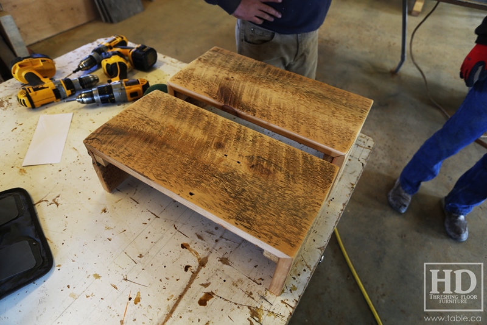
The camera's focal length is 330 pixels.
**Question:** Estimate depth: the white paper envelope located at (49, 139).
**Answer:** About 880 millimetres

**Question:** What's the camera's distance to the second reclaimed wood bench located at (217, 173)?
**Answer:** About 657 millimetres

**Question:** Could you estimate how far the dewalt drill located at (114, 92) is from the camera?
**Answer:** About 945 millimetres

**Question:** i need the depth for the black and yellow drill located at (44, 82)
**Answer:** About 981 millimetres

**Question:** Of pixel (297, 208) and pixel (4, 205), which is a longer way from the camera?
**Answer:** Pixel (4, 205)

**Question:** From where this photo was taken, how far away is pixel (249, 162)?
**Answer:** About 678 millimetres

**Question:** At what distance from the camera does pixel (28, 125) appear?
**Answer:** About 911 millimetres

**Question:** distance from the black and yellow drill located at (44, 82) to the dewalt drill located at (114, 92)?
**Answer:** About 228 millimetres

